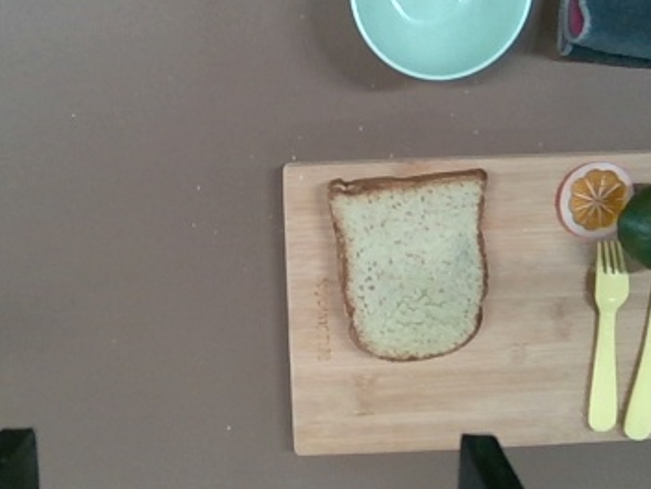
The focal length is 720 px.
Query: Please report the distance between the lens and pixel (8, 463). [m] Leave out the unit.
Result: 0.136
Query: Please report the distance between the lens and pixel (171, 210). [m] Leave out the unit.
Result: 0.542
Query: Please report the distance between the lens and pixel (141, 6). [m] Leave out the unit.
Result: 0.498
Query: Please report the distance between the lens and pixel (41, 273). [m] Leave out the unit.
Result: 0.551
Query: Please report the distance between the lens and pixel (161, 436). [m] Leave out the unit.
Result: 0.595
